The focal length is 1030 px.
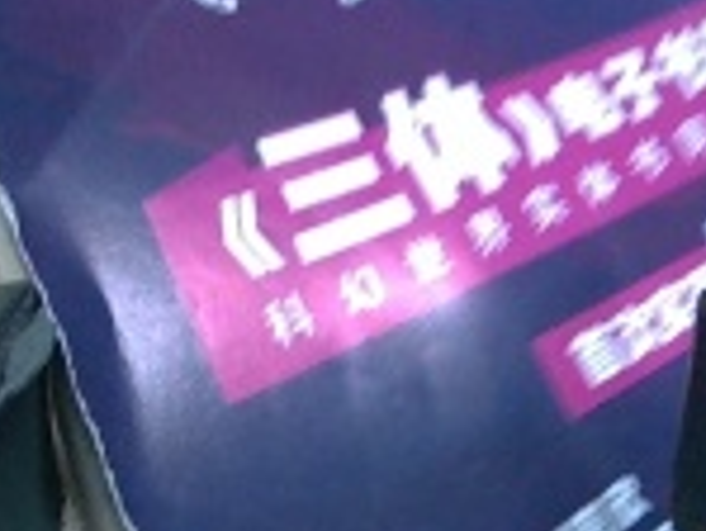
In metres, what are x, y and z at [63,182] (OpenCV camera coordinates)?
(-0.031, -0.009, 0.111)

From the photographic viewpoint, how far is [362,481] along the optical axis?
0.345 ft

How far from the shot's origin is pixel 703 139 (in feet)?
0.47

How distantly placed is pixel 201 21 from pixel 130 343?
4.5cm

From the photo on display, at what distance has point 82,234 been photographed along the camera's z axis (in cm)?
10.9

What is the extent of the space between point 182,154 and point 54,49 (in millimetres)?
19

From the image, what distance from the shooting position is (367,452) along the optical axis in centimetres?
10.7

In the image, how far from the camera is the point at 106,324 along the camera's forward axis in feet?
0.34

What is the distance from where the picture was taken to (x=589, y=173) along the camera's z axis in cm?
13.6

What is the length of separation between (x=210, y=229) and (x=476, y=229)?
0.03 m

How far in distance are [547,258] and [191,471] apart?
52mm

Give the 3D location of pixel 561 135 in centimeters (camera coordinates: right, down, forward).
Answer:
(2.7, -1.7, 13.7)

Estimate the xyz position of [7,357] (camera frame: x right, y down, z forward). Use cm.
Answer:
(-2.9, 0.8, 8.4)

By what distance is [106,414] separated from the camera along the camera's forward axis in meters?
0.10

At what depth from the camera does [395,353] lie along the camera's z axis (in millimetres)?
114

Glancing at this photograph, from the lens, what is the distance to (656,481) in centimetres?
11.5
